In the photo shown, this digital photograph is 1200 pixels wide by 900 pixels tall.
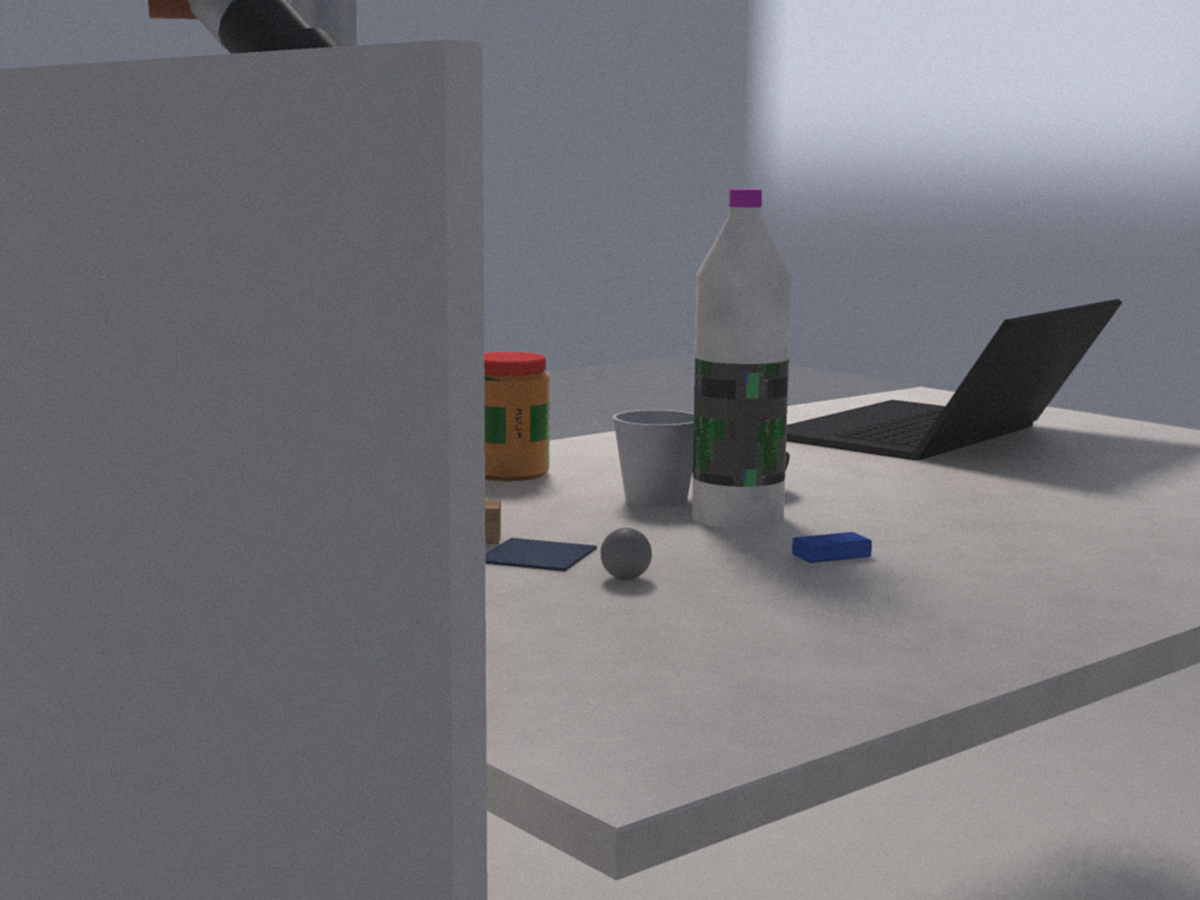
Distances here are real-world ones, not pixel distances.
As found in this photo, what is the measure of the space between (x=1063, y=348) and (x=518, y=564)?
2.821 feet

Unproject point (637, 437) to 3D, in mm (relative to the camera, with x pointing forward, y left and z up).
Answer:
(1587, -36, 12)

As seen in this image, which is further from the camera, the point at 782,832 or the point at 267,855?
the point at 782,832

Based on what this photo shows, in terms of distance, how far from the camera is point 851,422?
2.016 metres

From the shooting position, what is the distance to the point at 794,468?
1.797 m

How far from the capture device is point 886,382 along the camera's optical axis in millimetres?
6990

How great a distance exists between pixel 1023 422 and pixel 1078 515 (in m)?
0.462

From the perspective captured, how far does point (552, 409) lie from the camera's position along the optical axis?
6.247 m

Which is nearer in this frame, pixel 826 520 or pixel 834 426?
pixel 826 520

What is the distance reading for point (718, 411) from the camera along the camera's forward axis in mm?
1507

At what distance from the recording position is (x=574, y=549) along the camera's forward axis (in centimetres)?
142.9

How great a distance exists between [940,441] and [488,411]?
1.728 feet

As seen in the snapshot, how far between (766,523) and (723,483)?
0.057 metres

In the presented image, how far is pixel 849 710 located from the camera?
3.428ft

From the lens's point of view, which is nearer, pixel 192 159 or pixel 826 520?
pixel 192 159

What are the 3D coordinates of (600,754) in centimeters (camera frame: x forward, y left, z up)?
(96.8, 0.0, -18.1)

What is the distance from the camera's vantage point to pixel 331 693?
0.854 m
